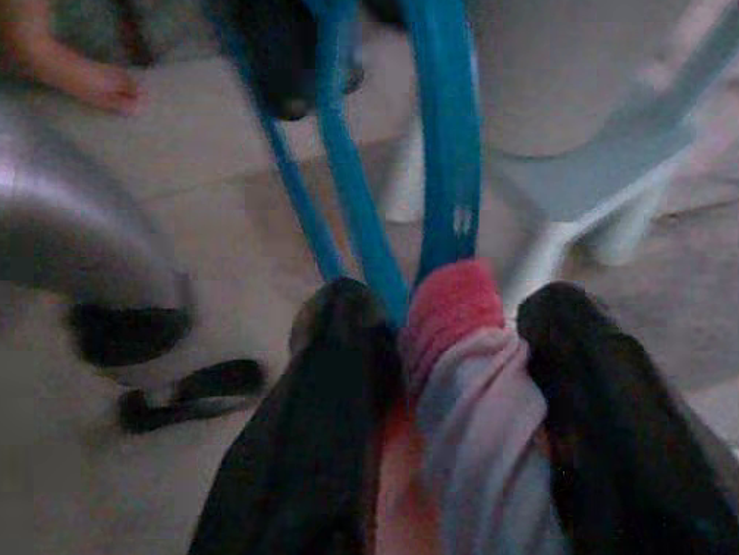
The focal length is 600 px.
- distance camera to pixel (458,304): 8.1 cm.
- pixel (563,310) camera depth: 7.5 cm.
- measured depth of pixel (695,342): 87.4 cm.
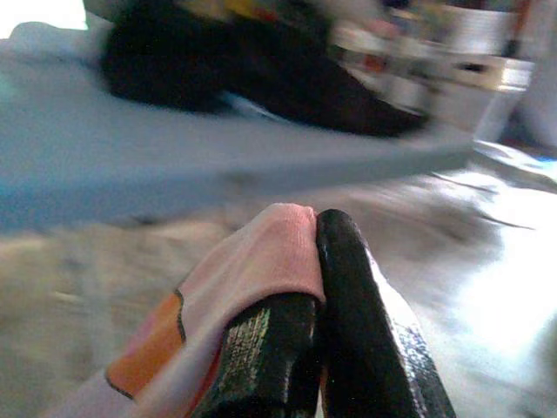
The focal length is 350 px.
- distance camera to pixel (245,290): 6.3 cm.
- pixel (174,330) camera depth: 9.4 cm.
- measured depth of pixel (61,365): 88.8 cm.
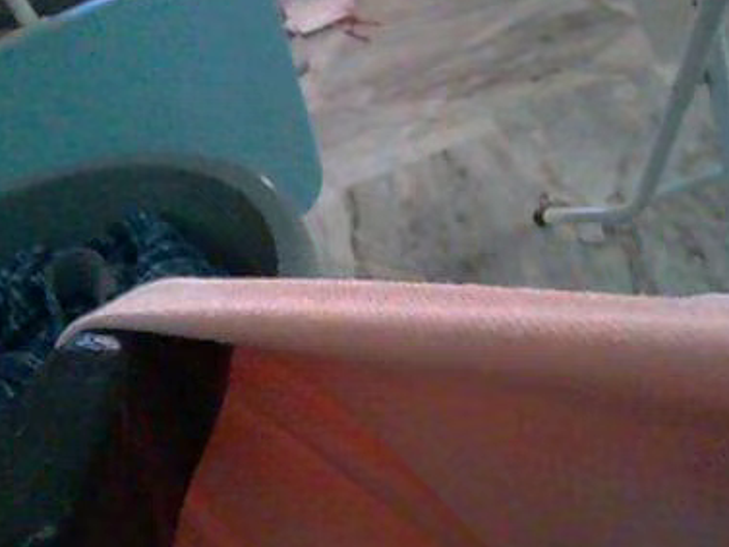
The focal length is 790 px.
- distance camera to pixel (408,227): 125.7 cm.
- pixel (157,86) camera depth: 50.1 cm.
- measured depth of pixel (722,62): 70.2 cm.
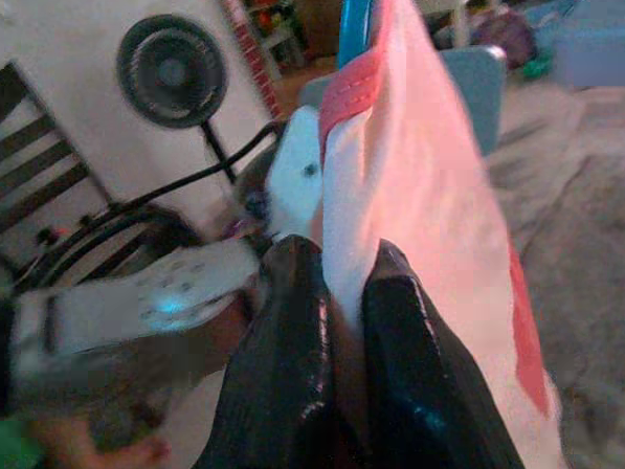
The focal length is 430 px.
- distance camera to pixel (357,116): 8.7 cm.
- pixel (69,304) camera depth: 19.3 cm.
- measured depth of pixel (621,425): 80.0 cm.
